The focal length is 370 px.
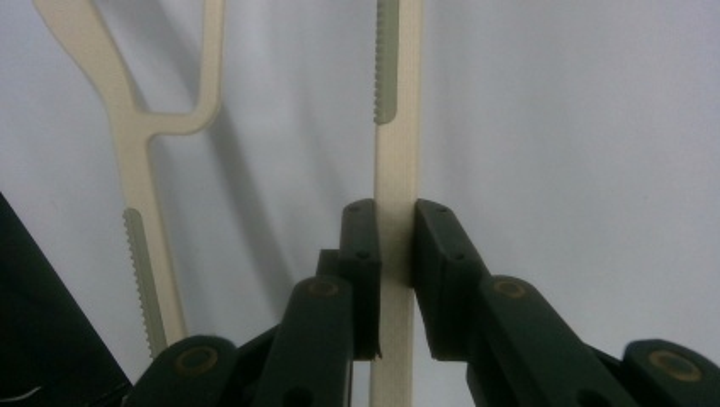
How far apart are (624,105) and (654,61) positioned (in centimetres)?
2.2

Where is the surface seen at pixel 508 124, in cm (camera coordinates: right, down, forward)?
(6.5, -3.5, 15.9)

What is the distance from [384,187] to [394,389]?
0.173 feet

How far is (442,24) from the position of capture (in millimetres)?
147

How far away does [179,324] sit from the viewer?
155 mm

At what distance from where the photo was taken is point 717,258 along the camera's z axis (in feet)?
0.621

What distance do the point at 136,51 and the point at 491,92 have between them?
138 mm

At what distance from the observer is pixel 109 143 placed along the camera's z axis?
0.430 feet

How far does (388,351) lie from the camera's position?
3.72 inches

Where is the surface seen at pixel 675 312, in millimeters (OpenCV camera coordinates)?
(167, 57, 193)

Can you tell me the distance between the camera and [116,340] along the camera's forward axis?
154 mm

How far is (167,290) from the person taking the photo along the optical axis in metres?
0.150

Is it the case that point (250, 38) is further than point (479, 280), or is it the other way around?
point (250, 38)

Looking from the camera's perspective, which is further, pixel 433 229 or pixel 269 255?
pixel 269 255

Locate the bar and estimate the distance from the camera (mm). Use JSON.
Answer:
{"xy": [394, 195], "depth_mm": 91}

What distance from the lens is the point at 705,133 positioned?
0.173 meters

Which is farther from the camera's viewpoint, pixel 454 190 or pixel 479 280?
pixel 454 190

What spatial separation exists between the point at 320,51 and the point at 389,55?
67mm
